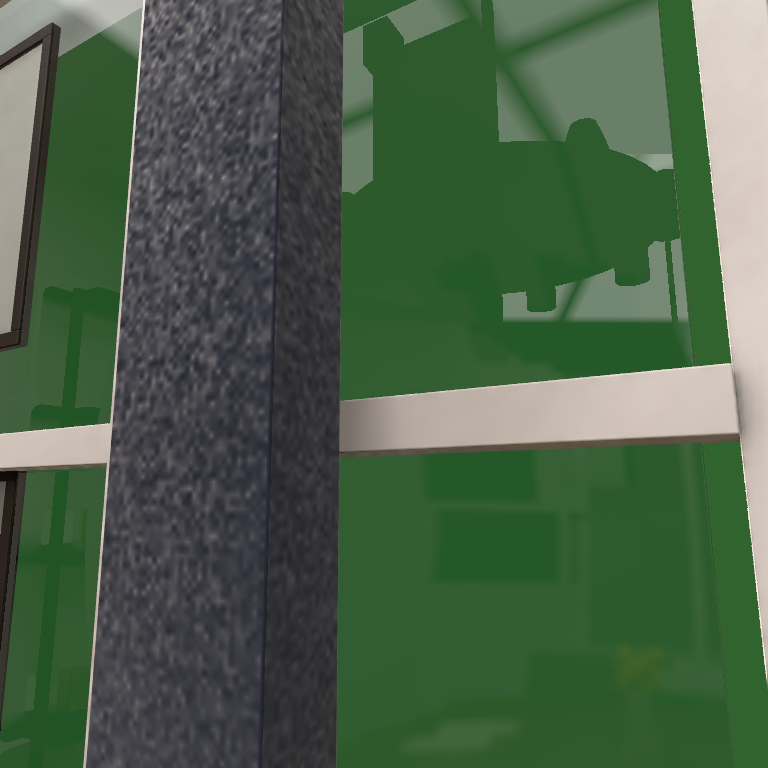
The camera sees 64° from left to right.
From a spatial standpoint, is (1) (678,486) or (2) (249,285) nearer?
(2) (249,285)

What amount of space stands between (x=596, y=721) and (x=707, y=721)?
96 millimetres

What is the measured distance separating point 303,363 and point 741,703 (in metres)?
0.473

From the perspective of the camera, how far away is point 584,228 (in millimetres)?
654

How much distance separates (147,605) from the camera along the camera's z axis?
42.0cm

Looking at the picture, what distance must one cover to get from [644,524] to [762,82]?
0.383m

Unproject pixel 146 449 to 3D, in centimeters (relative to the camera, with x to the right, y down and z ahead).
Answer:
(-17.4, 4.8, 44.6)

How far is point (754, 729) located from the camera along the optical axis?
51.3 cm

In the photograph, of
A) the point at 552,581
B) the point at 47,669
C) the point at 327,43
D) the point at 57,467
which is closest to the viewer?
the point at 327,43

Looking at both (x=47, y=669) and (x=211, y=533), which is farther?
(x=47, y=669)

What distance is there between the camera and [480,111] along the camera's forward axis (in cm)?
74.2

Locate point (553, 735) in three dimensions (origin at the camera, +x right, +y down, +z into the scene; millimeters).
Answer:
(165, 342, 592)

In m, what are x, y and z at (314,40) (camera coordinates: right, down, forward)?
(-0.055, -0.270, 0.478)

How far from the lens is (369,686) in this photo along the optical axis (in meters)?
0.698

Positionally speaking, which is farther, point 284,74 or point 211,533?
point 284,74

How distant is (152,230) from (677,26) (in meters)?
0.575

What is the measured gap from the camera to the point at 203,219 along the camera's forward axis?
0.454 metres

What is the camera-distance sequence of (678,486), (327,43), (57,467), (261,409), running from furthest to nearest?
(57,467) > (678,486) > (327,43) > (261,409)

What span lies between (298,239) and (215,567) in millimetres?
231

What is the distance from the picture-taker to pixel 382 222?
31.13 inches

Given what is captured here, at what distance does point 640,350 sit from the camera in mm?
606

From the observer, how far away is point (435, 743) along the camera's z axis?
649 mm

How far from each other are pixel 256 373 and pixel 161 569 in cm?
15.2
